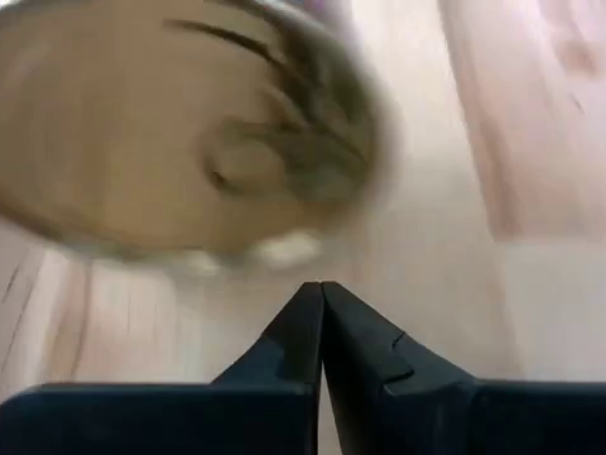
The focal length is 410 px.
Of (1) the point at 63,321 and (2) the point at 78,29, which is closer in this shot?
(1) the point at 63,321

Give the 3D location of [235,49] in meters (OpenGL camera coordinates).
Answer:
(-0.025, 0.066, -0.151)

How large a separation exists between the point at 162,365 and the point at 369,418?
6.8 centimetres

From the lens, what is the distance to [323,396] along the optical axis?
0.349 ft

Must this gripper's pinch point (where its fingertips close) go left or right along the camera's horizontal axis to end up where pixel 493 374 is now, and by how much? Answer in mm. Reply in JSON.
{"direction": "right", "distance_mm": 46}

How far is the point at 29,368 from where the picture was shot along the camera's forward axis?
109mm

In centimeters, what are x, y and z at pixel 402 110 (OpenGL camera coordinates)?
(3.5, 4.2, -14.9)

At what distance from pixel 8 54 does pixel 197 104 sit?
0.08 meters

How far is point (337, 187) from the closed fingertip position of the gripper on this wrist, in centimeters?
3.9

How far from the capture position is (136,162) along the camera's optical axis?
13.3 centimetres

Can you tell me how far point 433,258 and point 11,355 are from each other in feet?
0.41

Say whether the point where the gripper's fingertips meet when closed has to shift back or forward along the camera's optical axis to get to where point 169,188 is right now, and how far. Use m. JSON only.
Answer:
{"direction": "forward", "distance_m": 0.020}

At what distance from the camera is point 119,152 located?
0.13m

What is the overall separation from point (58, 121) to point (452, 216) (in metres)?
0.14

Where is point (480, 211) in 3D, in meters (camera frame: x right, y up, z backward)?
(0.057, 0.005, -0.133)

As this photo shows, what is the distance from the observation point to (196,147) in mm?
136

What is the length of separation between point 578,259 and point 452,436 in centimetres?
11.1

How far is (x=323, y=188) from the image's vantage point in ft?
0.43

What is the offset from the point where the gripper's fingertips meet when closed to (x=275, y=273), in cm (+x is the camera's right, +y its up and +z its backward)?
(-1.4, 0.6, -1.3)

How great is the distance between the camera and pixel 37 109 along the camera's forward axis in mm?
140

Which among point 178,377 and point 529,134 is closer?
point 178,377

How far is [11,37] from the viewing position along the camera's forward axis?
0.15 meters

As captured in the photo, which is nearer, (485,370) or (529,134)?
(485,370)

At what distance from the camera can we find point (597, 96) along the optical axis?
153 millimetres

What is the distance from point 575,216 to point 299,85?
3.95 inches
